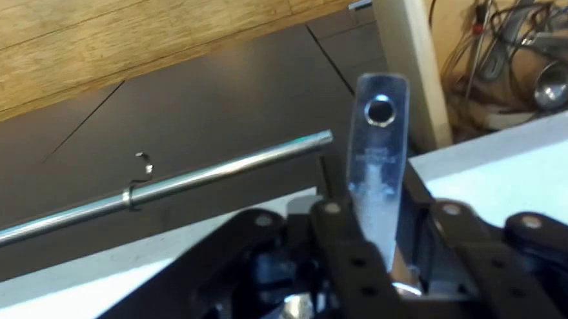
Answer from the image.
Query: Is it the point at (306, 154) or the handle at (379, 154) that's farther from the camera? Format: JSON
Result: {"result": "point at (306, 154)"}
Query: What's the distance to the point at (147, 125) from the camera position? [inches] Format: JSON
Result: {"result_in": 24.9}
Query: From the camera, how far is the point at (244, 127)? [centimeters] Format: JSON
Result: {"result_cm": 49.6}
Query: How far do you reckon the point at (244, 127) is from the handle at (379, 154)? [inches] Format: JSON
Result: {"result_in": 13.9}
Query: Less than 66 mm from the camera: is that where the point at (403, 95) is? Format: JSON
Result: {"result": false}
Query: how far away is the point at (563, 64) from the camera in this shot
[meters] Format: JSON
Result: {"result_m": 0.414}
